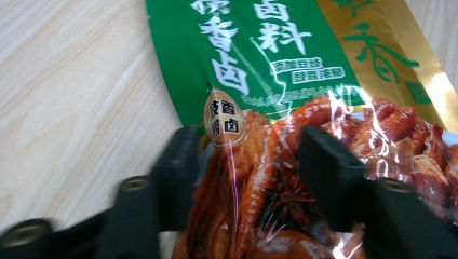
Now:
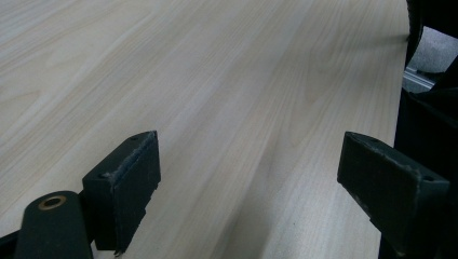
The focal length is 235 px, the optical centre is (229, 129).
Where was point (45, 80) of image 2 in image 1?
[17, 172]
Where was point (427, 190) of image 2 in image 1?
on the gripper
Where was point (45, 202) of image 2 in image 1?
on the gripper
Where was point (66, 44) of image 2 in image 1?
[43, 101]
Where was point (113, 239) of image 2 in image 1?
on the gripper
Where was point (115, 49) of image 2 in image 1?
[116, 101]
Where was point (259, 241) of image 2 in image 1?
out of view
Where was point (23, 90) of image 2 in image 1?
out of view
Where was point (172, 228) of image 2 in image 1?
out of view
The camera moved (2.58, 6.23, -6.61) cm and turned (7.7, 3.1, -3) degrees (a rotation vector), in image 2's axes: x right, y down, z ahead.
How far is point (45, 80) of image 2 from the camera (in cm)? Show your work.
Same point in image 1: (17, 172)
Lens distortion: small
Corrected for the turn = (17, 172) rotated by (-7.7, -3.1, 3) degrees = (-18, 196)
Shift in y = 196 − 80 = 116 px
Pixels from centre = 196 − 129 = 67 px
Depth = (focal length × move down − pixels from centre × move ahead) / shift = (235 × 6.23 − 67 × (-6.61)) / 116 = (1464.05 − (-442.87)) / 116 = 1906.92 / 116 = 16.4 cm
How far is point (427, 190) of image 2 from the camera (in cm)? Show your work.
Same point in image 1: it moves with the camera, so can't triangulate
Depth ≈ 6.1 cm
